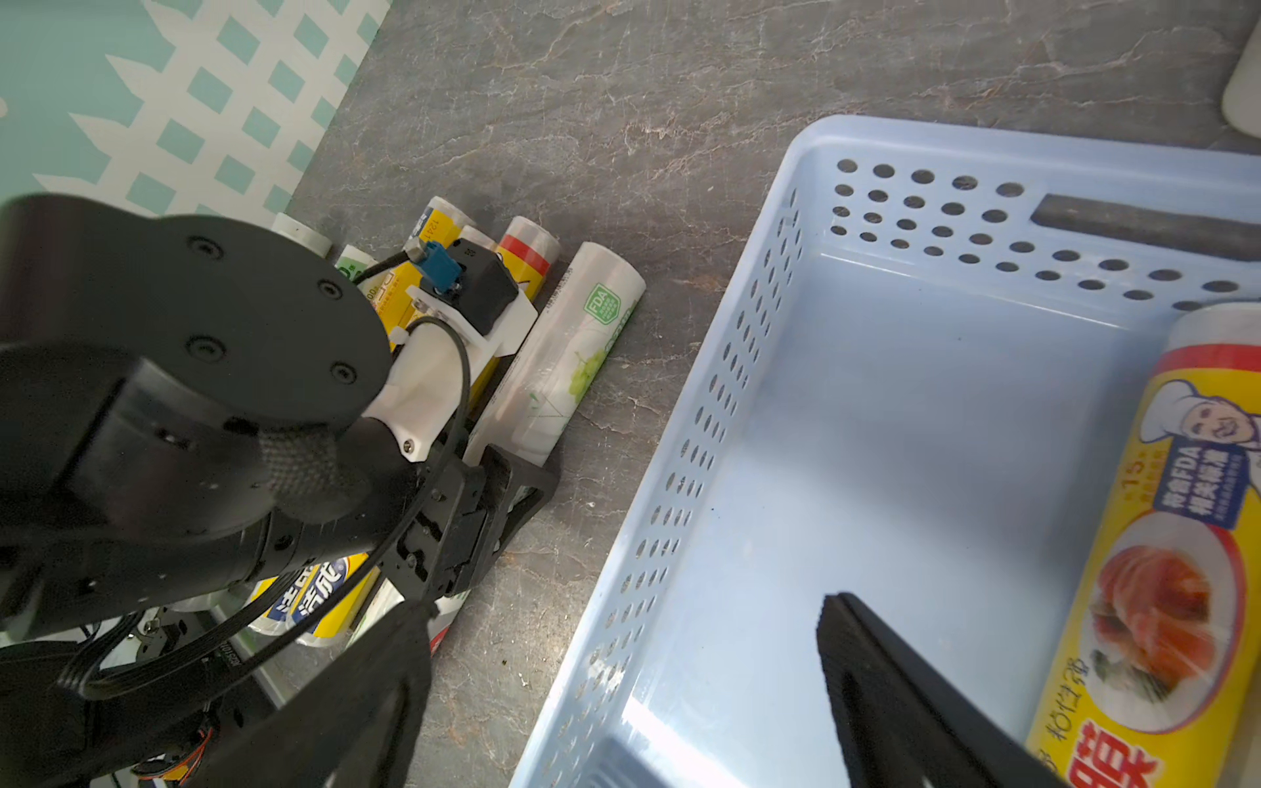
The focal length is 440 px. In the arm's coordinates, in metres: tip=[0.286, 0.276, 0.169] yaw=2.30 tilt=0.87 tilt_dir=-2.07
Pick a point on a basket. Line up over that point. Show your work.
Basket: pixel (895, 436)
Spot straight below the gripper: (734, 584)
Gap right in the picture ≈ 0.085 m
Gap up in the picture ≈ 0.067 m
Picture right, in the arm's axes = (cos(yaw), sin(yaw)) = (cos(2.30), sin(2.30)) = (-0.666, 0.746)
Picture up, in the arm's axes = (-sin(yaw), cos(yaw)) = (-0.746, -0.666)
Move = gap right × picture right + gap up × picture up = 0.085 × (-0.666, 0.746) + 0.067 × (-0.746, -0.666) = (-0.107, 0.019) m
Target = tip + move = (0.286, 0.276) + (-0.107, 0.019) = (0.179, 0.295) m
Length of the move = √((-0.107)² + 0.019²) = 0.109 m
Lined up before the move (within 0.02 m)? 0.109 ≥ 0.02, so no
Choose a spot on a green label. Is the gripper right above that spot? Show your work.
Green label: pixel (601, 302)
Spot straight below the gripper: (734, 584)
Gap right in the picture ≈ -0.064 m
Gap up in the picture ≈ 0.151 m
Picture right, in the arm's axes = (cos(yaw), sin(yaw)) = (cos(2.30), sin(2.30)) = (-0.666, 0.746)
Picture up, in the arm's axes = (-sin(yaw), cos(yaw)) = (-0.746, -0.666)
Move = gap right × picture right + gap up × picture up = -0.064 × (-0.666, 0.746) + 0.151 × (-0.746, -0.666) = (-0.070, -0.148) m
Target = tip + move = (0.286, 0.276) + (-0.070, -0.148) = (0.216, 0.128) m
Length of the move = √((-0.070)² + (-0.148)²) = 0.164 m
Lined up (within 0.02 m)? 0.164 ≥ 0.02, so no
